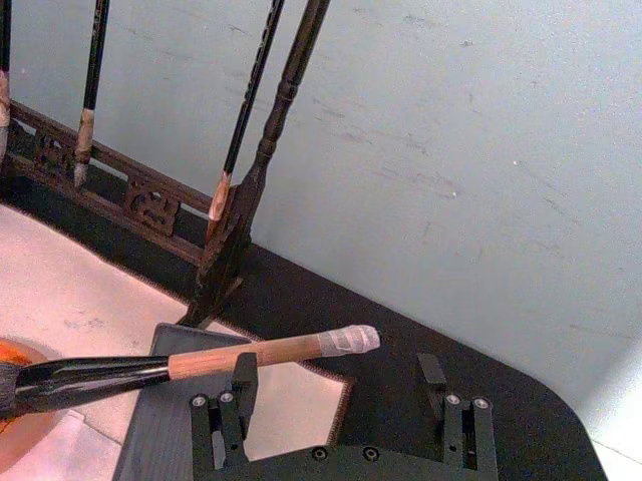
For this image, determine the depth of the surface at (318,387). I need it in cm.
32.1 centimetres from the camera.

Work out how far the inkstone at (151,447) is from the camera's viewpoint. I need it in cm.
Roughly 20.1 centimetres.

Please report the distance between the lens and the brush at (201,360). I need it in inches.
It's roughly 8.2 inches from the lens.

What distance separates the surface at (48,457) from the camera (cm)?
The camera is 21.3 centimetres from the surface at (48,457).

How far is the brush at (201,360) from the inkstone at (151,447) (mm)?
approx 50 millimetres

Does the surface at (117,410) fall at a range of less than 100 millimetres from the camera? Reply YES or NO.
NO.

